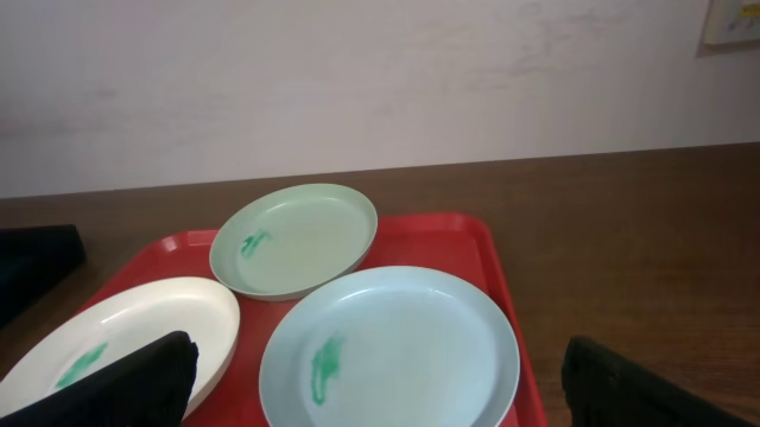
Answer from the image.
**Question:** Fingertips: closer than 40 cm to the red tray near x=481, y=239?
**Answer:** Yes

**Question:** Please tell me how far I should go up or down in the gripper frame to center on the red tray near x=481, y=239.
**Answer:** 12.0 cm down

